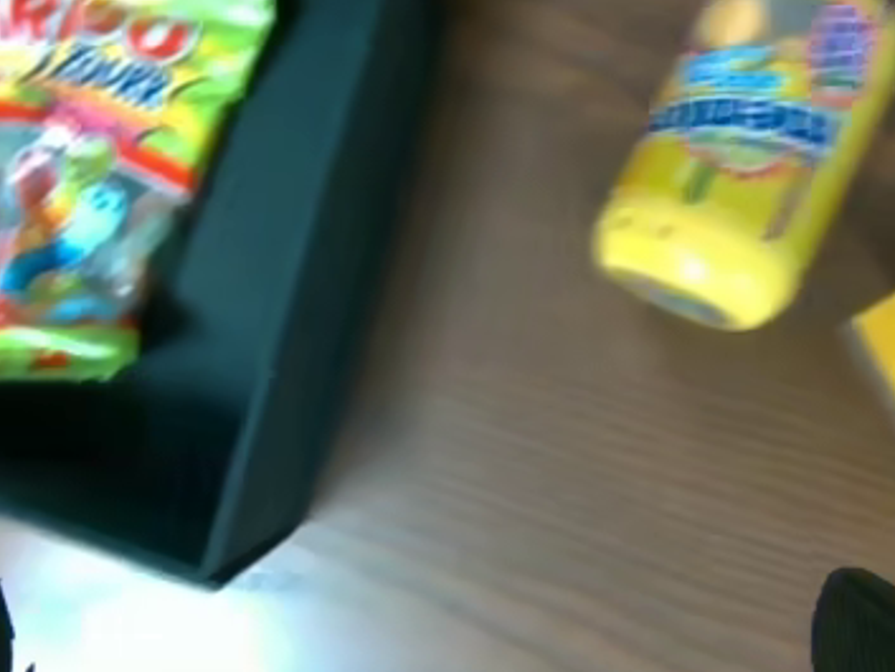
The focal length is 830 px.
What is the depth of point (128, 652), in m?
0.284
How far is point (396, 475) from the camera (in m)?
0.276
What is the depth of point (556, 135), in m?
0.274
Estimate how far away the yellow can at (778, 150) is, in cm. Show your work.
True size ≈ 5.7 cm
Edge pixels: (657, 92), (849, 185)
Size in pixels = √((849 - 657)² + (185 - 92)²) = 213 px
Distance from the camera = focal length × true size / size in pixels = 830 × 5.7 / 213 = 22.2 cm
